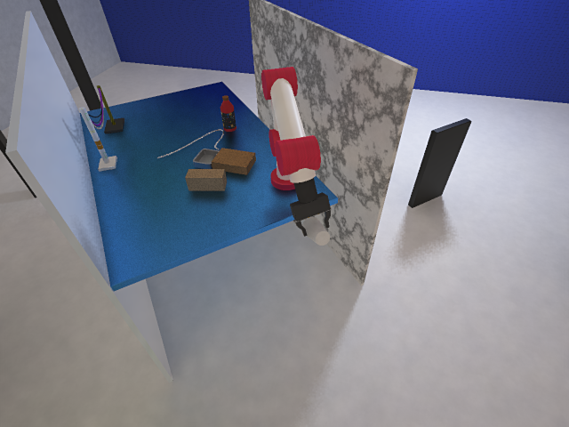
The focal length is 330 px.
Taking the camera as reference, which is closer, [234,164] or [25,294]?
[234,164]

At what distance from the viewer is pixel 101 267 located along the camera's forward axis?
3.375ft

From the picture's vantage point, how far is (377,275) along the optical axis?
1.98 m

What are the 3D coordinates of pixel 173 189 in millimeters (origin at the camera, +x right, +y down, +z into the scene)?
(-460, -98, 1382)

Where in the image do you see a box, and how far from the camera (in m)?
(234,161), 1.448 m

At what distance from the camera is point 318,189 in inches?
53.81

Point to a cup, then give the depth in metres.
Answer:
(316, 231), 1.022 metres

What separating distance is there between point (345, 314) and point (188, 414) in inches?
35.05

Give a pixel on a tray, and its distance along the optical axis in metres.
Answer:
(204, 158), 1.536 metres

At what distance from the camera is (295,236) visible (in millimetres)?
2220

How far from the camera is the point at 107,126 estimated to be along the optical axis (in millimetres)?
1746

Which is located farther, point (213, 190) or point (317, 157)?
point (213, 190)

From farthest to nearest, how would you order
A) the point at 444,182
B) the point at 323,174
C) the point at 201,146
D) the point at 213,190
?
the point at 444,182 → the point at 323,174 → the point at 201,146 → the point at 213,190

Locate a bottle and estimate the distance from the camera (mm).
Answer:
(228,115), 1648 mm

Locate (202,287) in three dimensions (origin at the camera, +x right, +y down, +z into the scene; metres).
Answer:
(-0.480, 0.433, 1.944)

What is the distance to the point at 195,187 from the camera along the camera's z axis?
136.1 centimetres

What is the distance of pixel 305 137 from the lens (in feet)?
3.13

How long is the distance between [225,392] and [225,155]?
108.5 cm

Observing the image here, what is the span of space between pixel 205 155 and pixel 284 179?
442mm

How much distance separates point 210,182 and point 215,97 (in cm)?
88.5

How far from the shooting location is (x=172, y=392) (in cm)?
153.6
